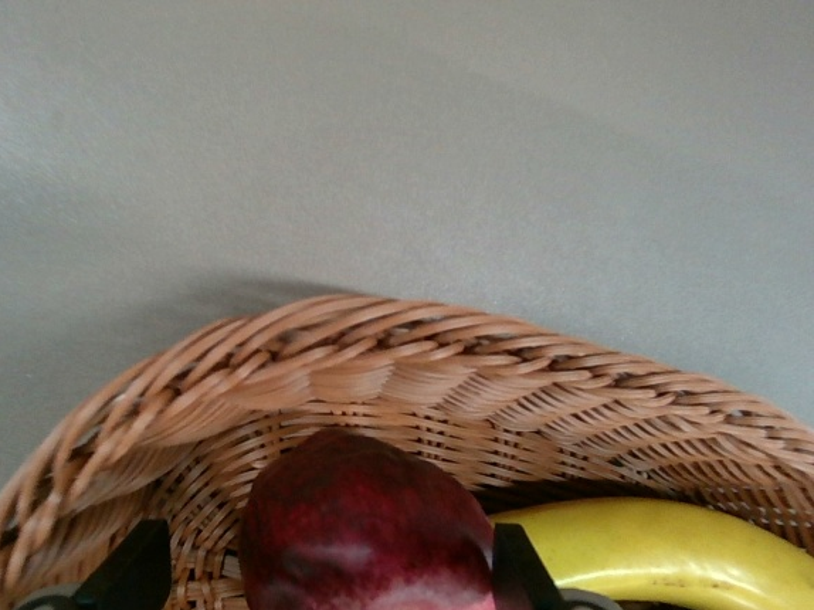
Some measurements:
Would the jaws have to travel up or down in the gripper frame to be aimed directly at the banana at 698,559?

The gripper should go down.

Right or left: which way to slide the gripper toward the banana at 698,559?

right

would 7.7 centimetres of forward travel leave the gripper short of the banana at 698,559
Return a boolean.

false

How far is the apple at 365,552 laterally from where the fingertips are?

Estimate: 10 millimetres right.

